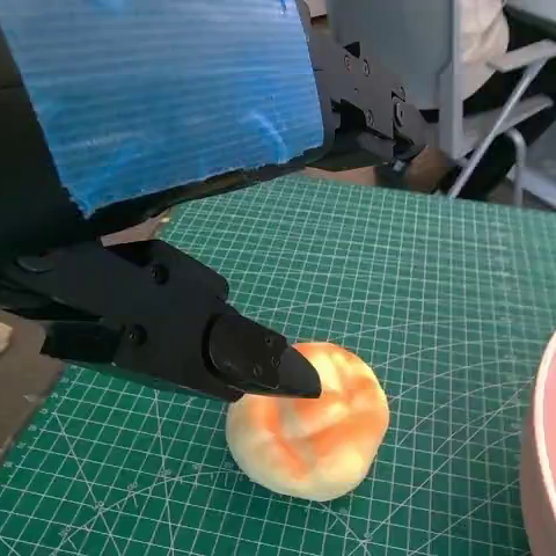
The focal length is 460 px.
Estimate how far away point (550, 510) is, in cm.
13.3
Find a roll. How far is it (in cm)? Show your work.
Position in the image: (311, 422)
Endpoints: (254, 481), (372, 372)
Size in pixels = √((372 − 254)² + (481 − 372)²) = 161 px
True size ≈ 7.4 cm
Distance from the camera = focal length × true size / size in pixels = 460 × 7.4 / 161 = 21.1 cm
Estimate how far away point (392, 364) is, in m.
0.276
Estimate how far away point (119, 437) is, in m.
0.237
